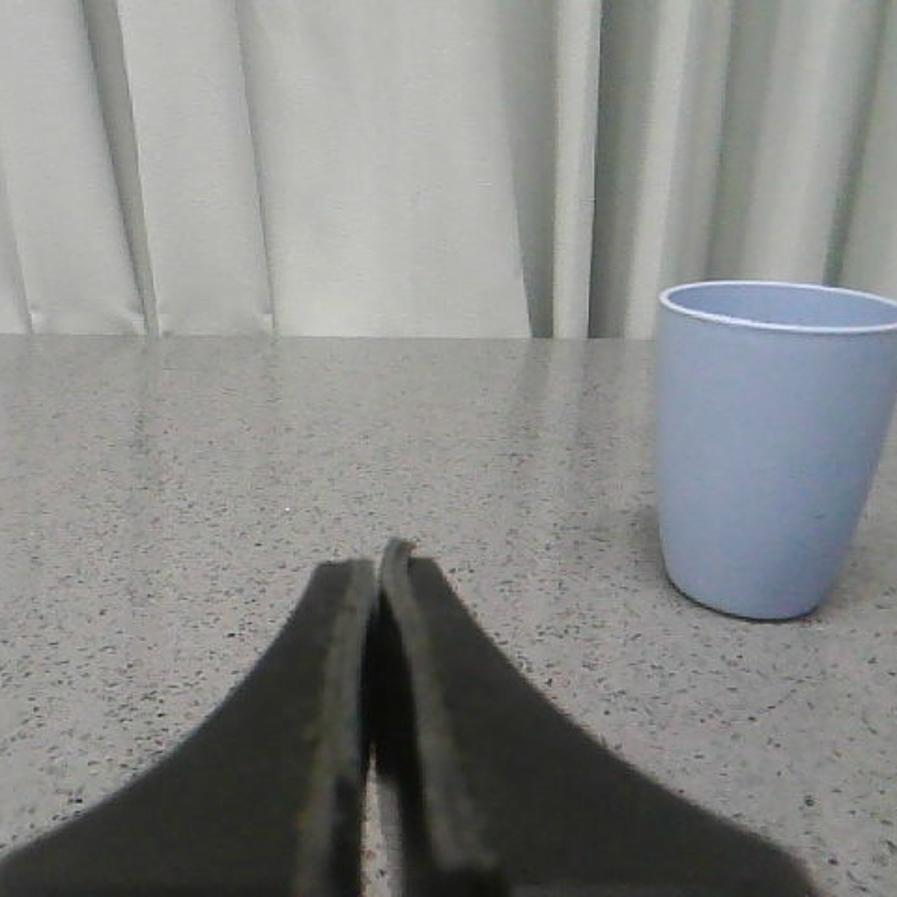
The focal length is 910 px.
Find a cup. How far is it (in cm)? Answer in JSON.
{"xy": [780, 374], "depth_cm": 27.5}
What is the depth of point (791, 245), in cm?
68.3
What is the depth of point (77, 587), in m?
0.34
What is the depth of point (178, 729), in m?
0.26
